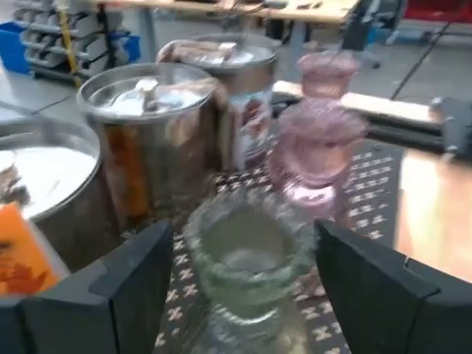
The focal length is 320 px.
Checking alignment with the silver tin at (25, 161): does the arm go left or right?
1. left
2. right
1
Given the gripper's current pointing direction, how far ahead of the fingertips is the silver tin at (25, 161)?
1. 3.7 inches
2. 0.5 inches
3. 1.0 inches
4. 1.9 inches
3
